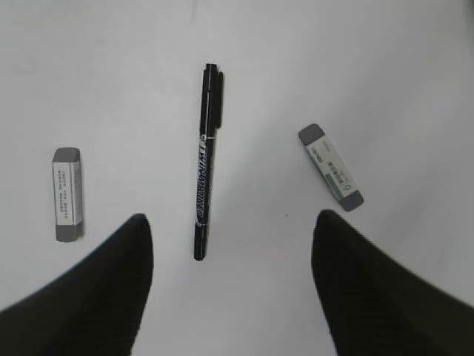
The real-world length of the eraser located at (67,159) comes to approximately 6.5 cm.
